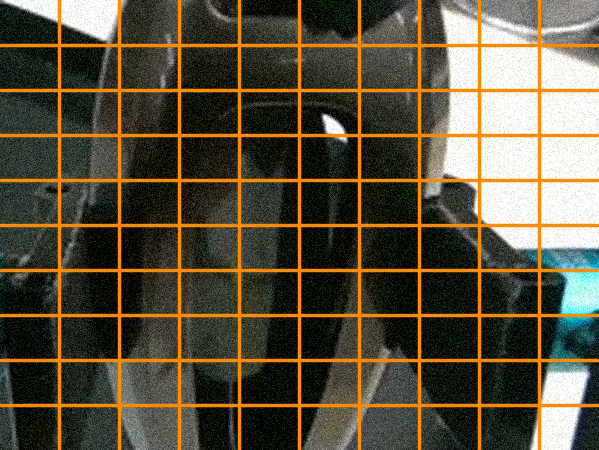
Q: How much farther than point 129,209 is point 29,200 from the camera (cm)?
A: Approx. 17.3 centimeters.
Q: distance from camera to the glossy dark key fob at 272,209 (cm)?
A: Approx. 8.4 centimeters.
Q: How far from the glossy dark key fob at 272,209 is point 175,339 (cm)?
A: Approx. 2.1 centimeters.
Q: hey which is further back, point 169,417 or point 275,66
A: Point 169,417.
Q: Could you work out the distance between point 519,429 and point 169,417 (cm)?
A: Approx. 4.4 centimeters.
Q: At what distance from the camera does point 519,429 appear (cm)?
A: Approx. 7.9 centimeters.
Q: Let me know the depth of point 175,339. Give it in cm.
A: Approx. 8.7 centimeters.
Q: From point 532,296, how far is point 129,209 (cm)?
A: Approx. 4.4 centimeters.
